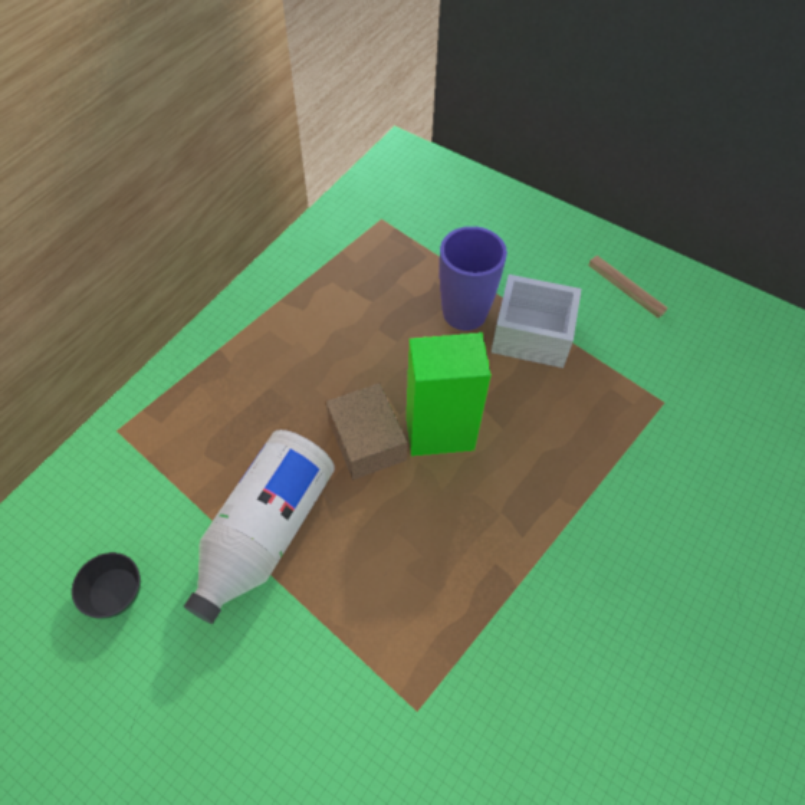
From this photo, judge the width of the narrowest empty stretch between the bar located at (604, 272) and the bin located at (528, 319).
3.0 inches.

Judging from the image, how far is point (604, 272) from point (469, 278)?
8.7 inches.

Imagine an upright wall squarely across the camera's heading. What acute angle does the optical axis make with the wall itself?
31 deg.

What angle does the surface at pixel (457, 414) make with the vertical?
0 deg.

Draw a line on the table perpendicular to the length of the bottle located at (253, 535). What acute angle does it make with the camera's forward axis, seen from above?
63 deg.

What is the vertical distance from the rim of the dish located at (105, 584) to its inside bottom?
0.8 inches.

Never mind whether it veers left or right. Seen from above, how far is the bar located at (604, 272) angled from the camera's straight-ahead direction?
43 deg.

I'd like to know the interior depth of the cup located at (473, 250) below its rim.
3.8 inches.

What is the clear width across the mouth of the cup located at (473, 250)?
2.4 inches.

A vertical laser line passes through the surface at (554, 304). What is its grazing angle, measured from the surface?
0 deg.

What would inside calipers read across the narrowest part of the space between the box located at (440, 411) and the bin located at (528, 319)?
3.3 inches.

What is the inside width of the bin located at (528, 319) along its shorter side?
2.3 inches.

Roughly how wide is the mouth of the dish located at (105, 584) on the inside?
2.2 inches.

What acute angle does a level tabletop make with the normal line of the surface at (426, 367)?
90 deg.

